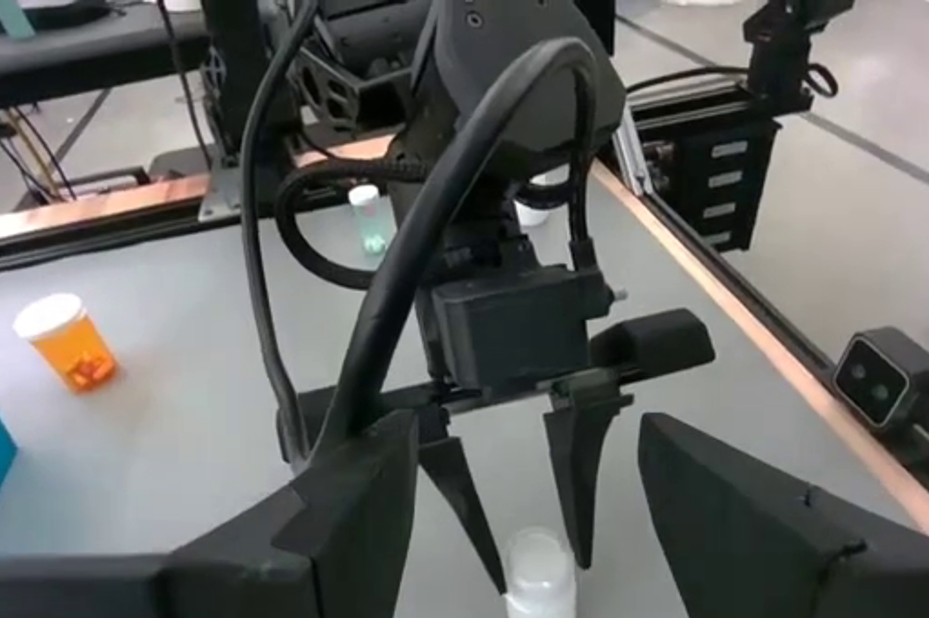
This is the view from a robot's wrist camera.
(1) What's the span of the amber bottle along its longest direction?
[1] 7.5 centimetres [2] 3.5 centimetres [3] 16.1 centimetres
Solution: 1
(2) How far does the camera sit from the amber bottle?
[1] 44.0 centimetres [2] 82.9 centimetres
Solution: 1
